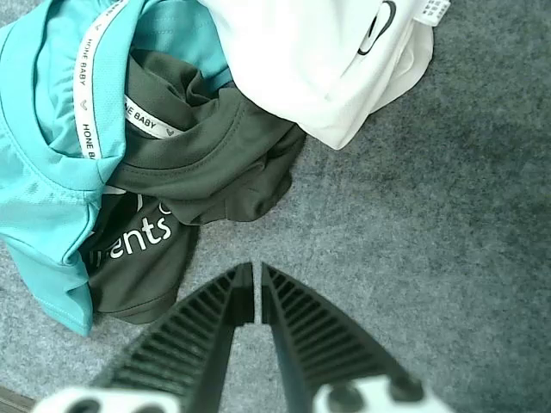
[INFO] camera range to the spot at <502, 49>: 9.3 in
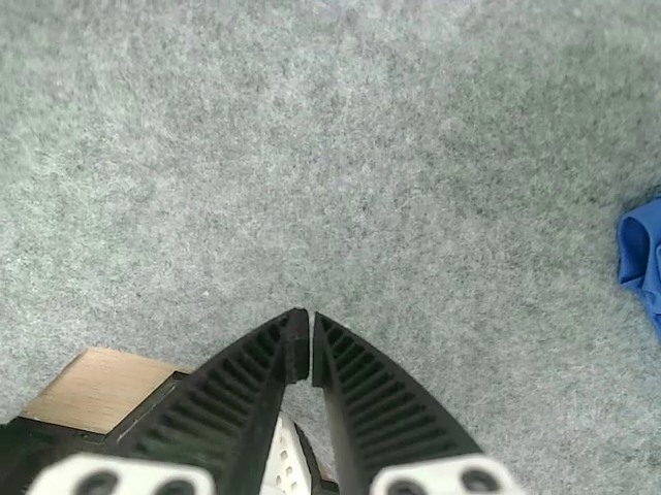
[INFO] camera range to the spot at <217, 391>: 3.8 in
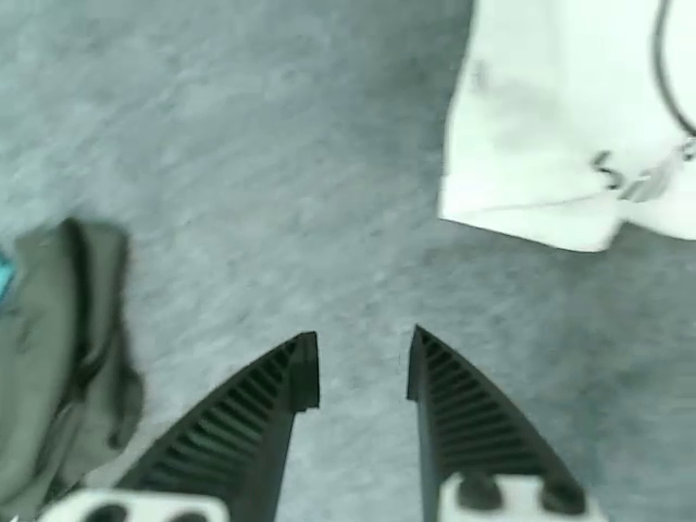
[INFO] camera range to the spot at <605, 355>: 9.2 in
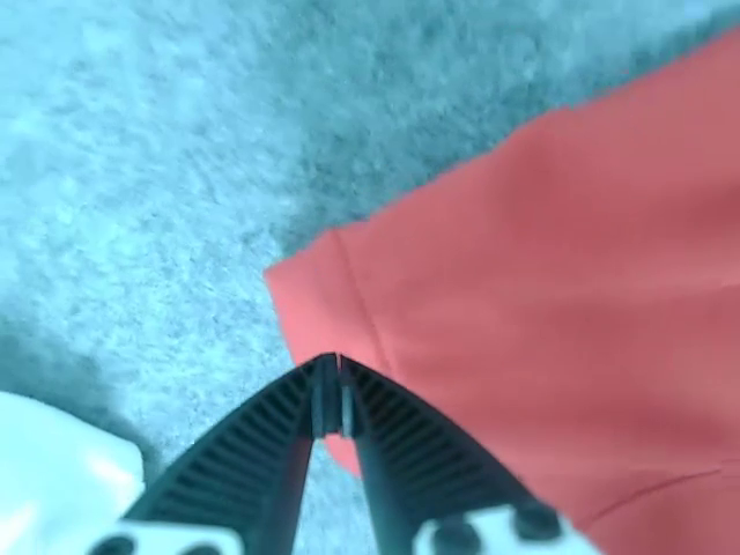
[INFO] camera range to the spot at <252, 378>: 6.9 in
